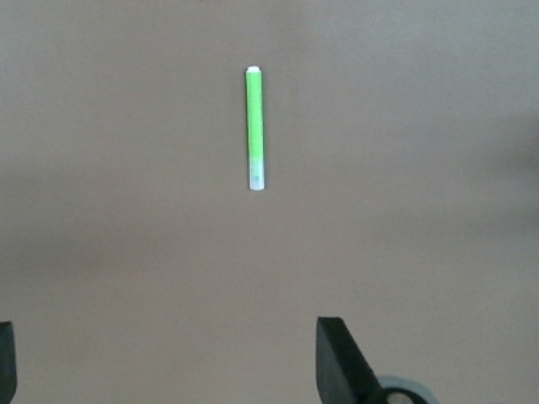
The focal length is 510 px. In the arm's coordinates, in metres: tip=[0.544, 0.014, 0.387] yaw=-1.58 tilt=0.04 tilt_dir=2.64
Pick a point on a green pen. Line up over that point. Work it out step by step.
Green pen: at (253, 74)
Going straight down, the gripper lands at: (197, 148)
Offset right in the image ≈ 0.060 m
Offset up in the image ≈ 0.080 m
Image right, in the arm's axes = (cos(yaw), sin(yaw)) = (cos(-1.58), sin(-1.58)) = (-0.009, -1.000)
Image up, in the arm's axes = (-sin(yaw), cos(yaw)) = (1.000, -0.009)
Move = offset right × image right + offset up × image up = 0.060 × (-0.009, -1.000) + 0.080 × (1.000, -0.009) = (0.079, -0.061) m
Goal = tip + move = (0.544, 0.014) + (0.079, -0.061) = (0.623, -0.047) m
Distance to move = √(0.079² + (-0.061)²) = 0.100 m
Lined up to begin with (within 0.02 m)? 0.100 ≥ 0.02, so no
